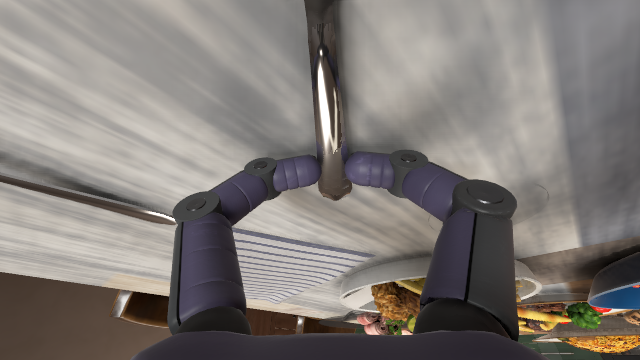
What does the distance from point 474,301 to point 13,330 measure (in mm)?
2846

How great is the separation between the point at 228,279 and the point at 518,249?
0.927 feet

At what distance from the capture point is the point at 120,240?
0.719ft

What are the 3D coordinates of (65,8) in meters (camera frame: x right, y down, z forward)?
(-0.080, -0.054, 0.073)

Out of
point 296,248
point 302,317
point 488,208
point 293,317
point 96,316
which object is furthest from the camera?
point 293,317

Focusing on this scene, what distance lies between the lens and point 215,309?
58 mm

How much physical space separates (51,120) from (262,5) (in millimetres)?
116

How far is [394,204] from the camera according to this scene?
0.542 ft

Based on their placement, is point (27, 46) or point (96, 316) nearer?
point (27, 46)

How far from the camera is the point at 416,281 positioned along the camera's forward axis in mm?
271

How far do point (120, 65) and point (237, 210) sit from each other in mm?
70

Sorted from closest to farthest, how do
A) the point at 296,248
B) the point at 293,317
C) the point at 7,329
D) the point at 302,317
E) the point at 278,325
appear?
1. the point at 296,248
2. the point at 302,317
3. the point at 7,329
4. the point at 278,325
5. the point at 293,317

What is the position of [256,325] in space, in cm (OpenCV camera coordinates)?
(-64.9, 148.6, 237.0)

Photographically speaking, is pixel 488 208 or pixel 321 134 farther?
pixel 321 134

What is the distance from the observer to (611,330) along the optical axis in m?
0.517

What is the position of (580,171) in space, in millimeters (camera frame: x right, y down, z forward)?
(152, -5, 135)

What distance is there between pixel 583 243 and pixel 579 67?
226mm

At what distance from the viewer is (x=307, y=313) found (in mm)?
582

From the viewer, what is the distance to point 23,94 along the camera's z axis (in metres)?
0.097

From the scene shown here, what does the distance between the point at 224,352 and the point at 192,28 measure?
9.2 centimetres

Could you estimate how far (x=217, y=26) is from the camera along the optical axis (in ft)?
0.251

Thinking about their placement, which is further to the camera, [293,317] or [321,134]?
[293,317]

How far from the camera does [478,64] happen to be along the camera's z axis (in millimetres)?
86
